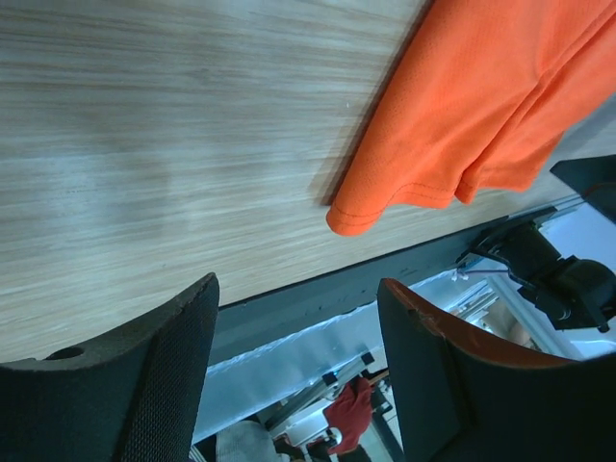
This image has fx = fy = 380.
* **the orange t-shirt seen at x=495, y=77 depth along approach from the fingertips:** 7 cm.
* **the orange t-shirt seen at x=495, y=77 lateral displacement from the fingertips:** 9 cm right.
